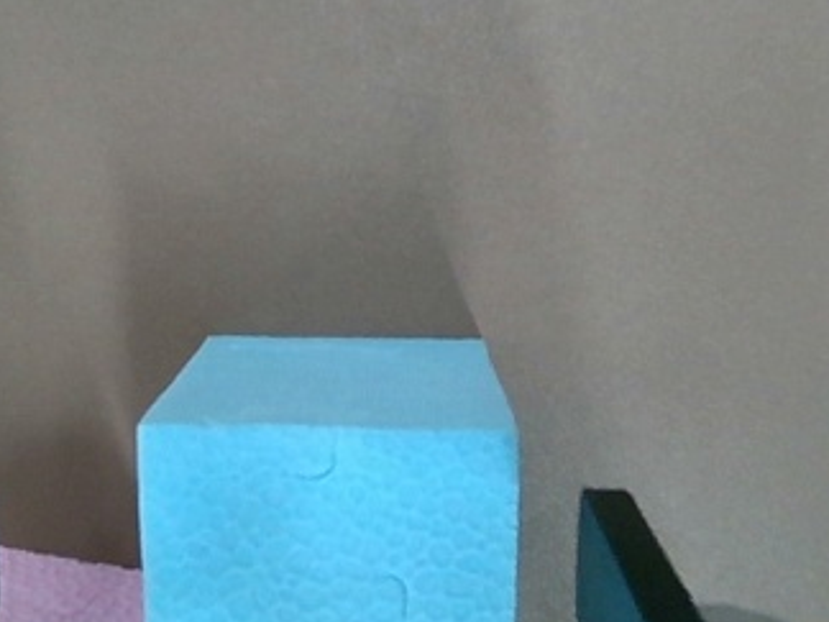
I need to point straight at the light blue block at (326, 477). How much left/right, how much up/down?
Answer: 0.7 cm to the right, then 1.6 cm up
